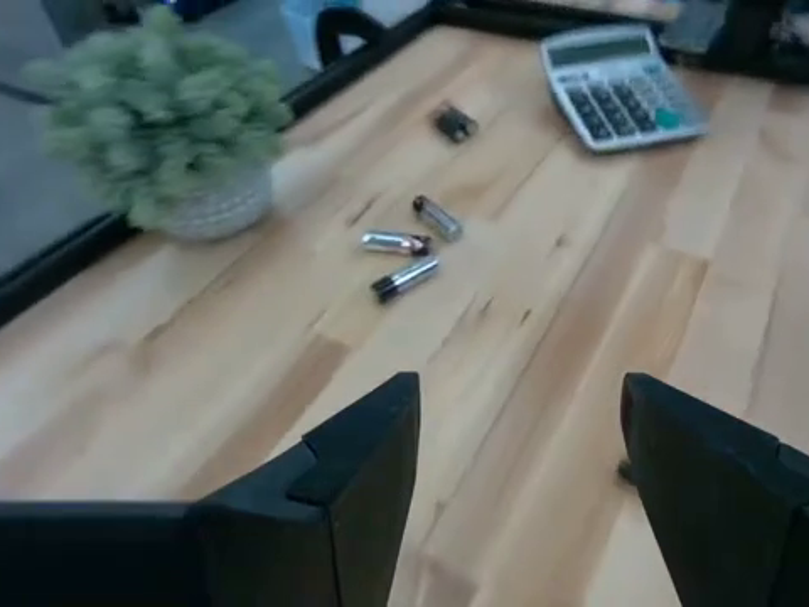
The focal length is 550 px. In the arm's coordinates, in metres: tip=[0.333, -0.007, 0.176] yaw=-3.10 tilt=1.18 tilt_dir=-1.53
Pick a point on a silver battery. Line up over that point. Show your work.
Silver battery: at (430, 213)
Spot straight below the gripper: below the image
Offset right in the image ≈ -0.044 m
Offset up in the image ≈ 0.290 m
Image right, in the arm's axes = (cos(yaw), sin(yaw)) = (cos(-3.10), sin(-3.10)) = (-0.999, -0.042)
Image up, in the arm's axes = (-sin(yaw), cos(yaw)) = (0.042, -0.999)
Move = offset right × image right + offset up × image up = -0.044 × (-0.999, -0.042) + 0.290 × (0.042, -0.999) = (0.056, -0.288) m
New position = tip + move = (0.333, -0.007) + (0.056, -0.288) = (0.389, -0.295) m
Length of the move = √(0.056² + (-0.288)²) = 0.293 m
Lined up already (within 0.02 m)? 0.293 ≥ 0.02, so no
